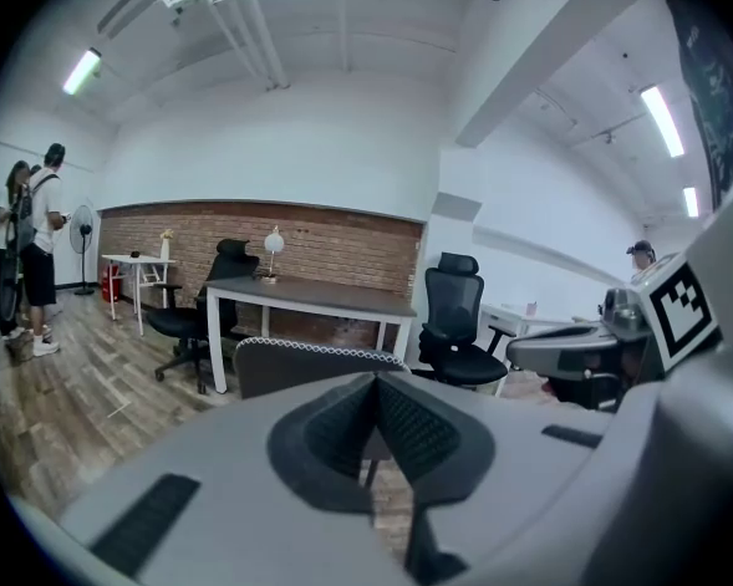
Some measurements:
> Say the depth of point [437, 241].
1.42m
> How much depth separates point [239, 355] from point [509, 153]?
1.05m
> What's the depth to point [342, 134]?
1.31m
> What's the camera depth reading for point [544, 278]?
1.65m
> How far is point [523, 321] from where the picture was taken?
1.13m
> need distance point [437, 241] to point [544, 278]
1.51m
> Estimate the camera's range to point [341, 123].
1.29m
